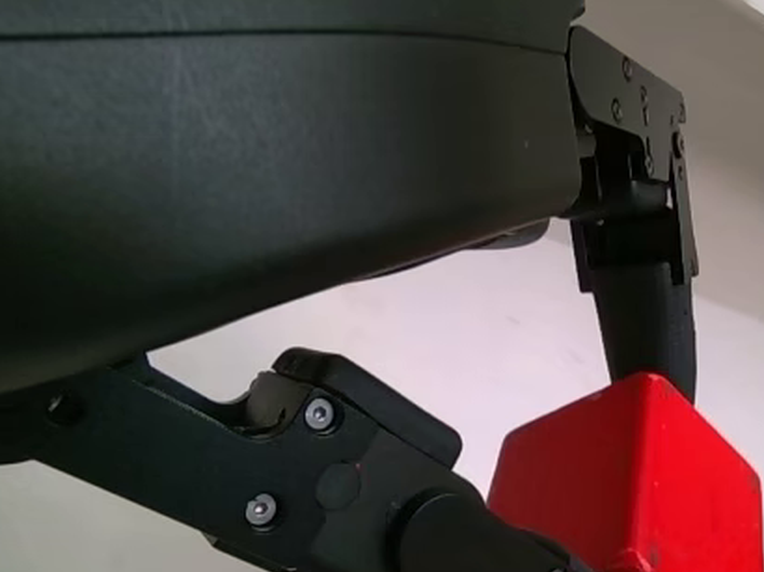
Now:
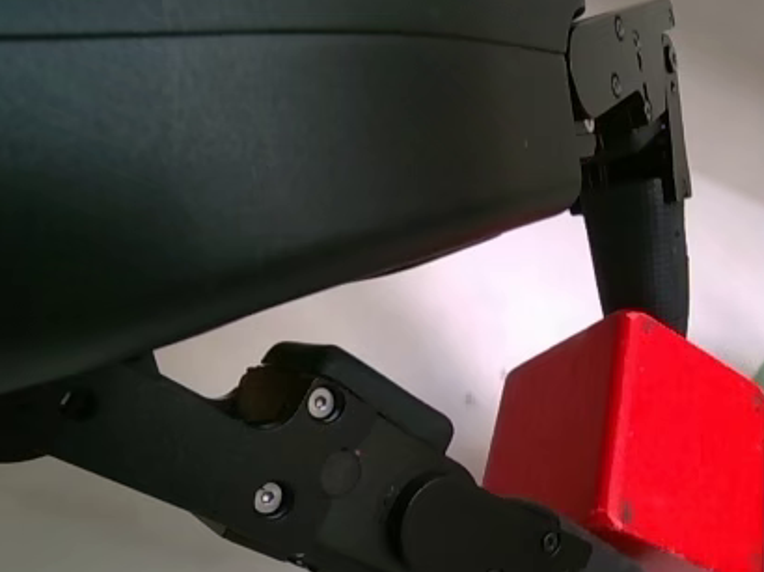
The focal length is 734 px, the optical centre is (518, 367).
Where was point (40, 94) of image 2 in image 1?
on the gripper
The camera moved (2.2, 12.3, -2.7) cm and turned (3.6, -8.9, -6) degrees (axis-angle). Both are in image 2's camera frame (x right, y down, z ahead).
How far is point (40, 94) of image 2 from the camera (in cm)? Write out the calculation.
Match in image 1: it moves with the camera, so can't triangulate
Depth ≈ 4.5 cm
